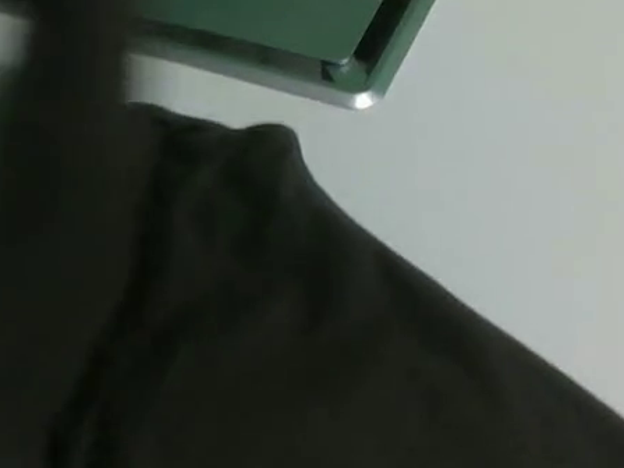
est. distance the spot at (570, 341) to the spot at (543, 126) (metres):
0.11
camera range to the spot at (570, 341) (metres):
0.52
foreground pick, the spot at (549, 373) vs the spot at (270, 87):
spot at (549, 373)
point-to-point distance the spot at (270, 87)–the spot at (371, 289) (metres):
0.14
